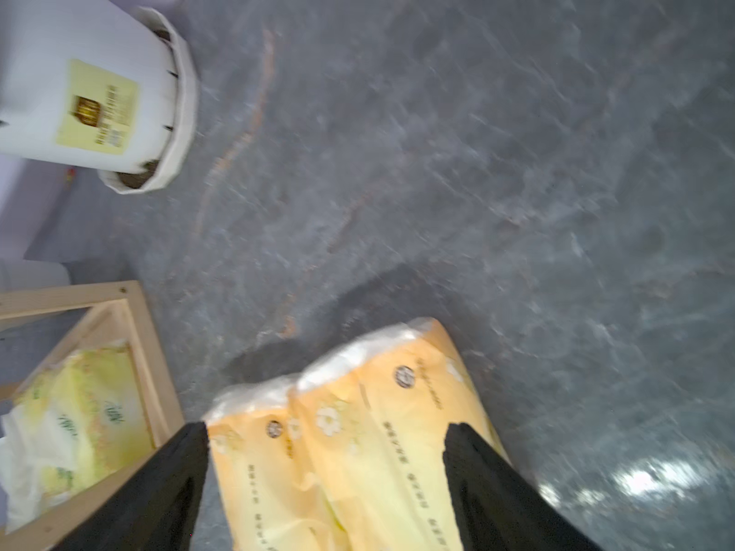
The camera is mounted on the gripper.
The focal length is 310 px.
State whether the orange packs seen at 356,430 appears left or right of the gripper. right
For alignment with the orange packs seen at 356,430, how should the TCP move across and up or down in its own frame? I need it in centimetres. 1.8cm to the right / 6.8cm down
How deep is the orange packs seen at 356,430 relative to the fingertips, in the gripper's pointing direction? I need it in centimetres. about 5.7cm
